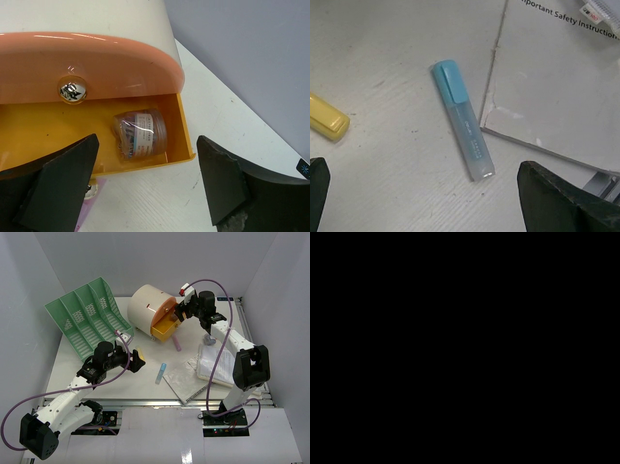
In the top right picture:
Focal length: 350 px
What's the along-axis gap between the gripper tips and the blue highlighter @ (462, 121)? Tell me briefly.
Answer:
0.129 m in the pointing direction.
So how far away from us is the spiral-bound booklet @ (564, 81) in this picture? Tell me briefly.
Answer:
About 0.375 m from the camera.
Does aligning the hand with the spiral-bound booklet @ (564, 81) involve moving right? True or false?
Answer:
True.
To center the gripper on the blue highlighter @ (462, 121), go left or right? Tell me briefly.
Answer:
Hmm, right.
